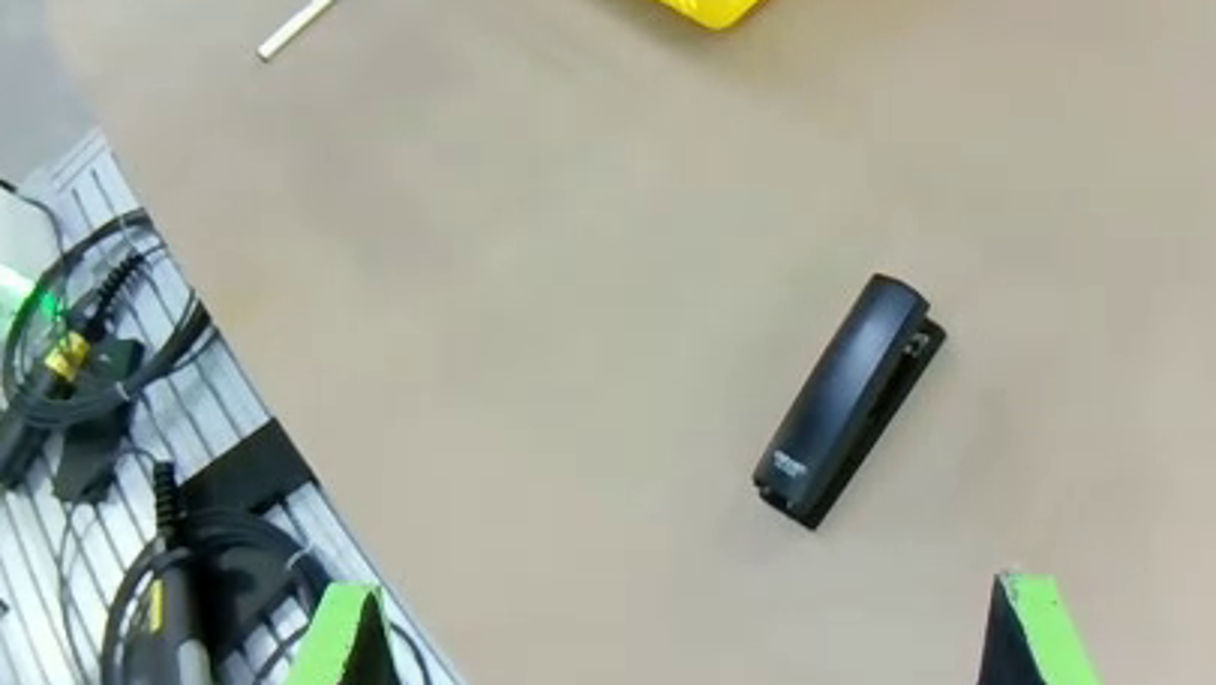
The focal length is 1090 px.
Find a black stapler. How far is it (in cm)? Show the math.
Location: (890, 340)
Edge pixels: (779, 510), (917, 292)
Size in the image = sqrt((917 - 779)**2 + (510 - 292)**2) = 258 px
True size ~ 11.7 cm
Depth = focal length * true size / size in the image = 1090 * 11.7 / 258 = 49.4 cm
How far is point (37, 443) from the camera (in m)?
0.856
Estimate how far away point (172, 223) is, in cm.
74.5
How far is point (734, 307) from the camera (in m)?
0.574
